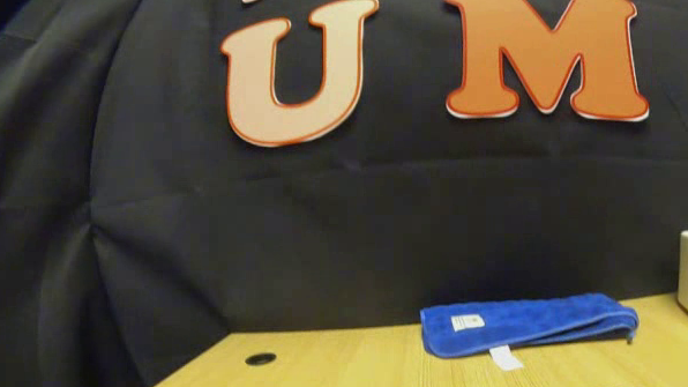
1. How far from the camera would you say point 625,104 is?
Around 486mm.
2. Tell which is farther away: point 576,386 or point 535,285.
Point 535,285.
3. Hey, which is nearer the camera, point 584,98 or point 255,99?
Point 584,98.
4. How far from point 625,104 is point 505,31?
Around 253mm.
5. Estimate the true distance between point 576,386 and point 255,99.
Around 742mm.
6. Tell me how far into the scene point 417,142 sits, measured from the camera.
Around 619mm.
